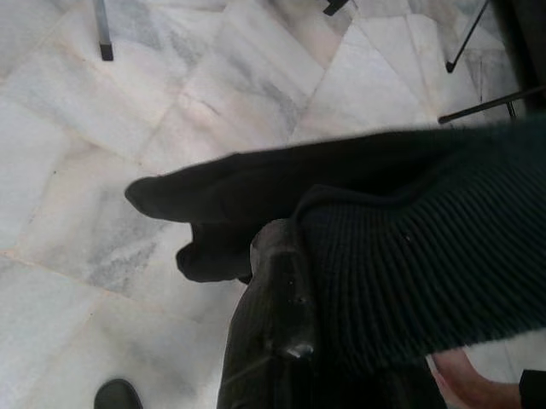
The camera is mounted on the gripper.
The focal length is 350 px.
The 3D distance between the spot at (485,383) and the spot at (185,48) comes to 43 in.
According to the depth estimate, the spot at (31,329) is 23 in from the camera.
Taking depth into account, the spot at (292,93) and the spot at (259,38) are 7 in apart.
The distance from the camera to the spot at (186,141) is 30 in.
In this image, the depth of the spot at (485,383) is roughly 33 in.
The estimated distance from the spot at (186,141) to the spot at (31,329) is 18 in.
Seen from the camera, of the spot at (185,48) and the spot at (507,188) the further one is the spot at (185,48).
